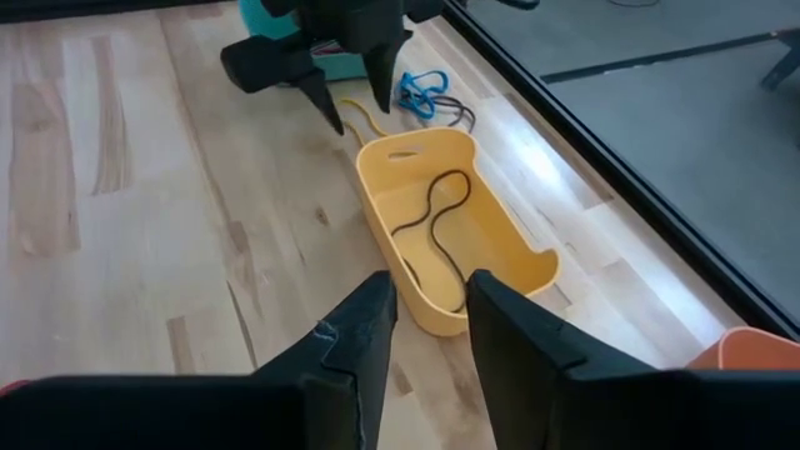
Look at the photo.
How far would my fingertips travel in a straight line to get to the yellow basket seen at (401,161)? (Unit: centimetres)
The yellow basket seen at (401,161) is 23.7 centimeters away.
